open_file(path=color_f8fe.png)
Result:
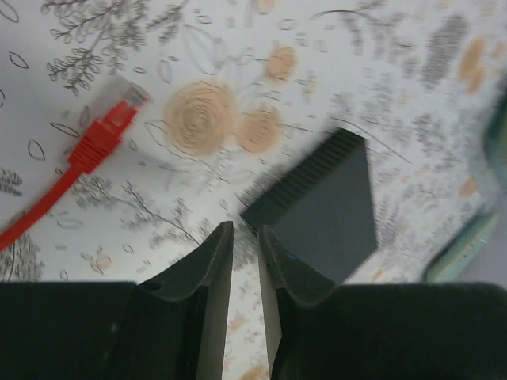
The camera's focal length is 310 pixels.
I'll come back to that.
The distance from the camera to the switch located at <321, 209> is 22.3 cm.
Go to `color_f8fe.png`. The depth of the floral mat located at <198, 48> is 14.3 cm.
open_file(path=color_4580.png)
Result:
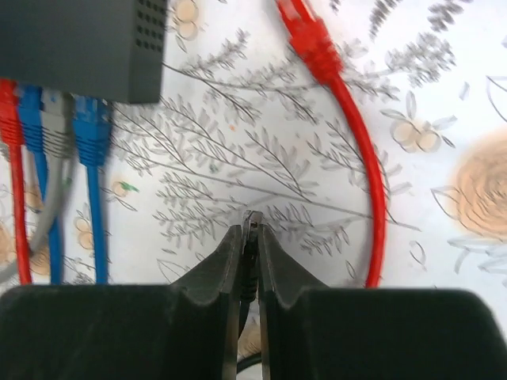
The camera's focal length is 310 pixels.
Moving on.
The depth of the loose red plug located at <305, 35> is 11.3 cm.
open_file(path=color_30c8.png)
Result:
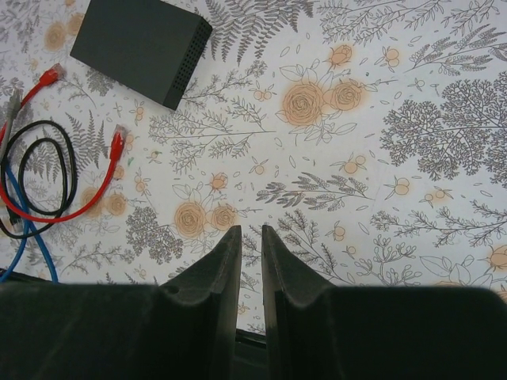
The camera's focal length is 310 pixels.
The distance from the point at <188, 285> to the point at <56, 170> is 42.9 cm.
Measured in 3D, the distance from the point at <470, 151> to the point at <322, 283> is 24.4 cm.
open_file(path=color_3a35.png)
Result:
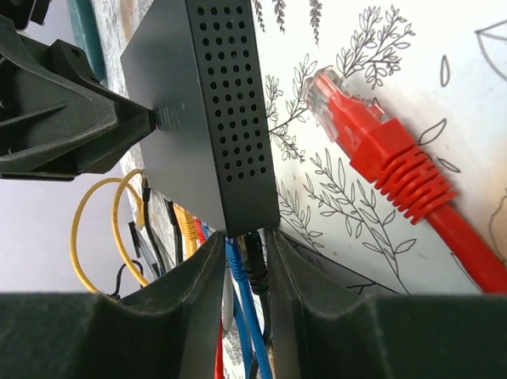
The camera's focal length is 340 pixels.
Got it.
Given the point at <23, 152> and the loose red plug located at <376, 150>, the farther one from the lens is the point at <23, 152>.
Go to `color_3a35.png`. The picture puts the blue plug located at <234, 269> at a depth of 16.5 cm.
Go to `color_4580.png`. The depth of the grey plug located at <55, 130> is 14.4 cm.
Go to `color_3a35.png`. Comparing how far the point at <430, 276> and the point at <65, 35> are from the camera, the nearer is the point at <430, 276>.
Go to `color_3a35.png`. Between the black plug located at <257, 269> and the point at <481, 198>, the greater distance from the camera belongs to the black plug located at <257, 269>.
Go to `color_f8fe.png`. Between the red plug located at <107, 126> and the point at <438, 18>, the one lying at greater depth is the point at <438, 18>.
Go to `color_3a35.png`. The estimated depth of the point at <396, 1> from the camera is 7.4 cm.
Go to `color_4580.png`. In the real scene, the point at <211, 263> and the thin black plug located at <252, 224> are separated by 5.3 cm, point to point.
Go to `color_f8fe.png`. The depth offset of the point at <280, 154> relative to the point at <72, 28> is 9.5 cm.
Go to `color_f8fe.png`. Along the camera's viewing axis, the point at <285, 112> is 19.3 cm out.
